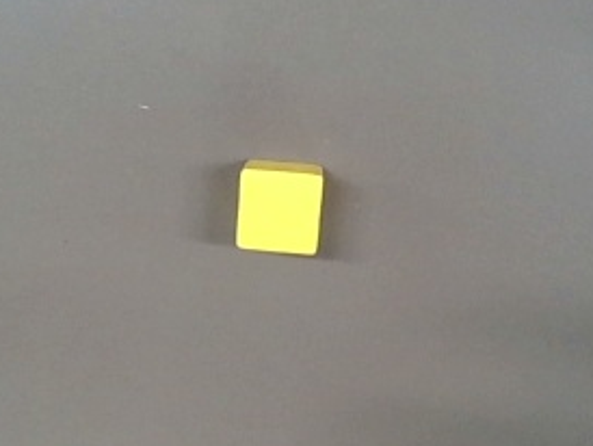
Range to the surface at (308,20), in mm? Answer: That's 538 millimetres.
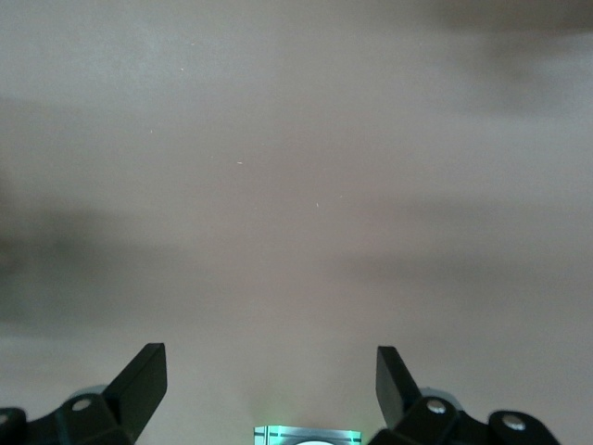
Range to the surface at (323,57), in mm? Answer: That's 473 millimetres.
